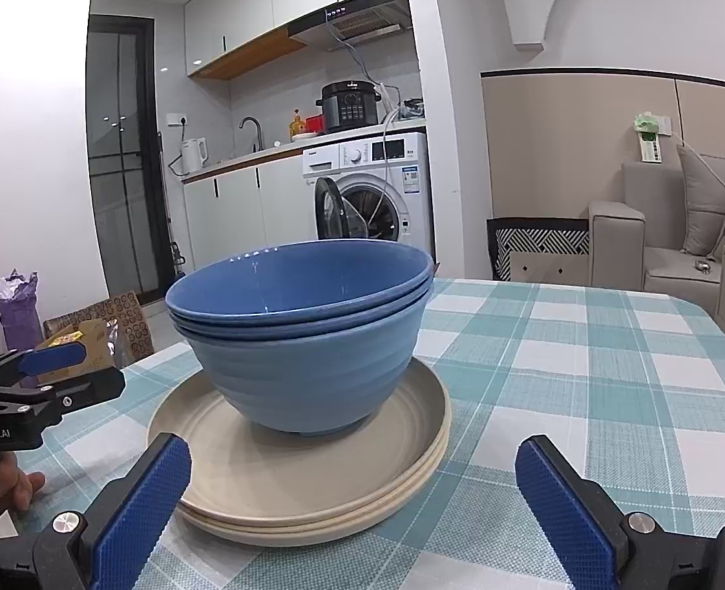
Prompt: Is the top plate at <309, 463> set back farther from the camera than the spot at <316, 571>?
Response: yes

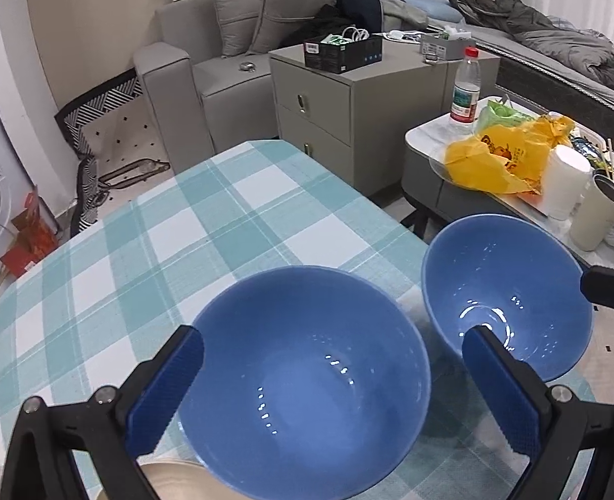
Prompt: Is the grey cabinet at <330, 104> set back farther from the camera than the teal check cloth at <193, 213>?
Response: yes

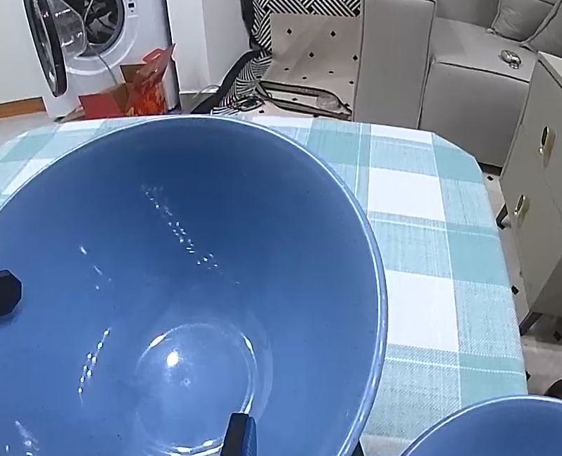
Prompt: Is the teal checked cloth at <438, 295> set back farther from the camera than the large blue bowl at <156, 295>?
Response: yes

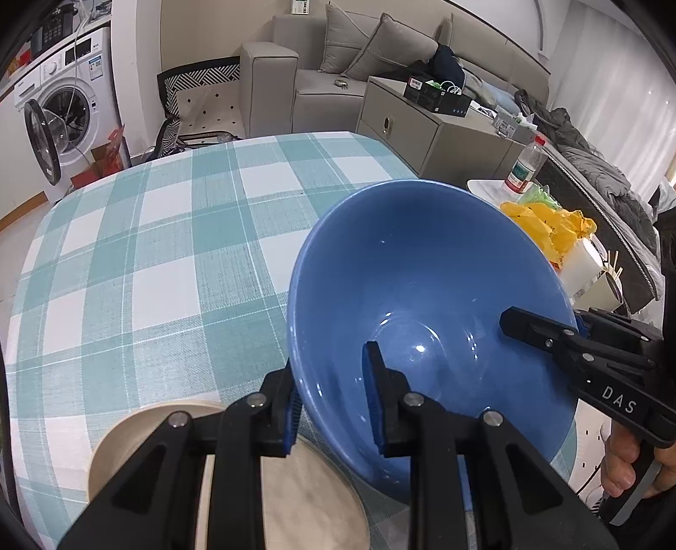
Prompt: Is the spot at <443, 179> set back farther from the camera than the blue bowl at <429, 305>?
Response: yes

